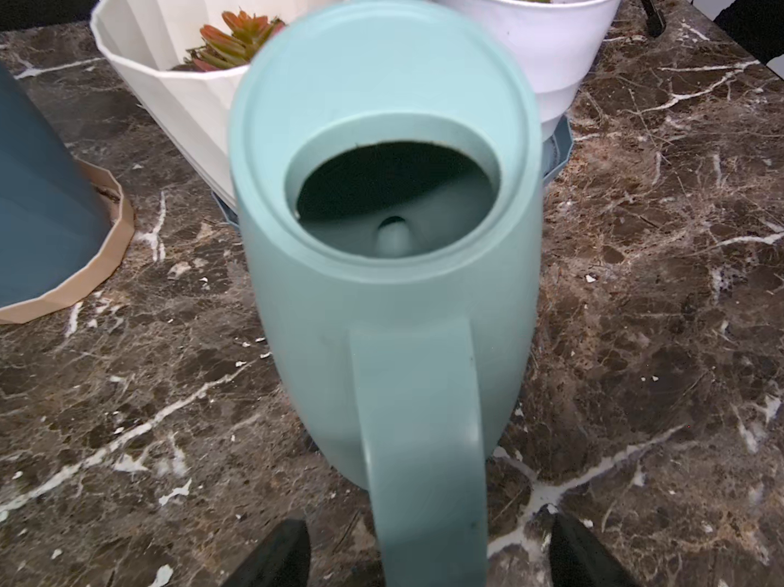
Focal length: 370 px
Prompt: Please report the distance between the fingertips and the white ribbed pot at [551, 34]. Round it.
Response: 26 centimetres

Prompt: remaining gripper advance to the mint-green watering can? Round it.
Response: 5 centimetres

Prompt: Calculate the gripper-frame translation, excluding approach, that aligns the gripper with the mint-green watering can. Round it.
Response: 1 centimetre to the left; 8 centimetres up

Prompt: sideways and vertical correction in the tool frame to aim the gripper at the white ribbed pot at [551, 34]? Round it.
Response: 7 centimetres right, 13 centimetres up

